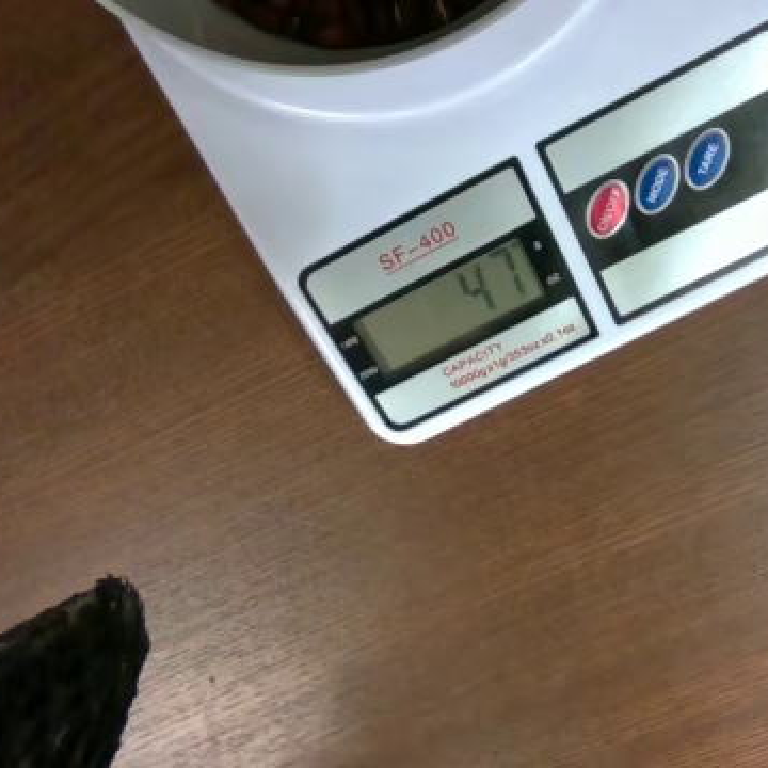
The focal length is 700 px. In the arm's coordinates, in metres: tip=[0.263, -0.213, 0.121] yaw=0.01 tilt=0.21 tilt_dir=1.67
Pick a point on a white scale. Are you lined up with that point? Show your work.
White scale: at (510, 184)
Going straight down, the gripper lands at: (485, 404)
Offset right in the image ≈ 0.006 m
Offset up in the image ≈ 0.063 m
Image right, in the arm's axes = (cos(yaw), sin(yaw)) = (cos(0.01), sin(0.01)) = (1.000, 0.010)
Image up, in the arm's axes = (-sin(yaw), cos(yaw)) = (-0.010, 1.000)
Move = offset right · image right + offset up · image up = 0.006 · (1.000, 0.010) + 0.063 · (-0.010, 1.000) = (0.005, 0.063) m
New position = tip + move = (0.263, -0.213) + (0.005, 0.063) = (0.268, -0.150) m
Length of the move = √(0.005² + 0.063²) = 0.063 m
Lined up (within 0.02 m)? 0.063 ≥ 0.02, so no
